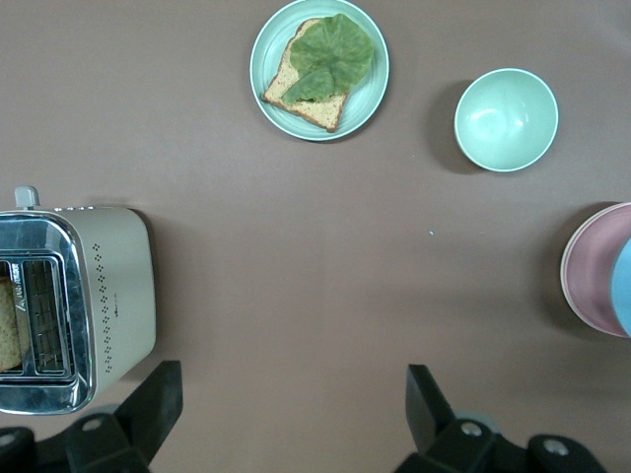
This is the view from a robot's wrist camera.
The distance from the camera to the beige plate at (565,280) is 54.3cm.
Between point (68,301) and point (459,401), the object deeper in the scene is point (459,401).
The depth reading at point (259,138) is 57.8cm.
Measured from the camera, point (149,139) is 58.9cm away.
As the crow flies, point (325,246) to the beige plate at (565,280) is 34.9cm.
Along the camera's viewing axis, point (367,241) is 58.4cm out.
